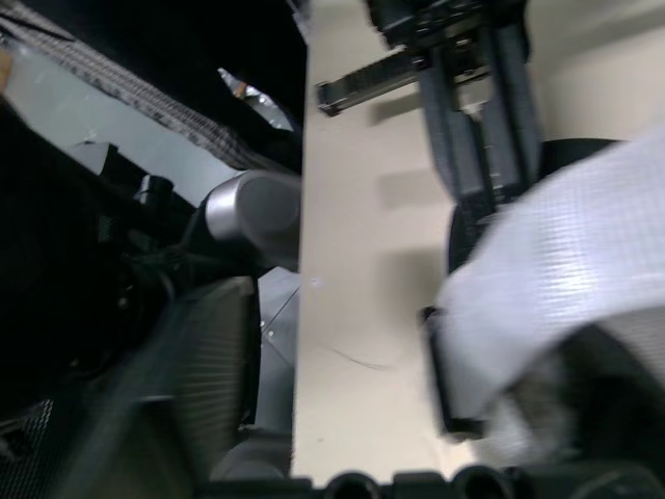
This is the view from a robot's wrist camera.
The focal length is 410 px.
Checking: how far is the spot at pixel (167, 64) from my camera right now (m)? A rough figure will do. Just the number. 0.68
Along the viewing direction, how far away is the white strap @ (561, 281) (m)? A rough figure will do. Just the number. 0.08
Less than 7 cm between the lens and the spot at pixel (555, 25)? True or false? false
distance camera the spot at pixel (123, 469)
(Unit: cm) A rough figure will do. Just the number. 6
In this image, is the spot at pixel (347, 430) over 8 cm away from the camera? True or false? true
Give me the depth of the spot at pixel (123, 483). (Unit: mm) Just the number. 62
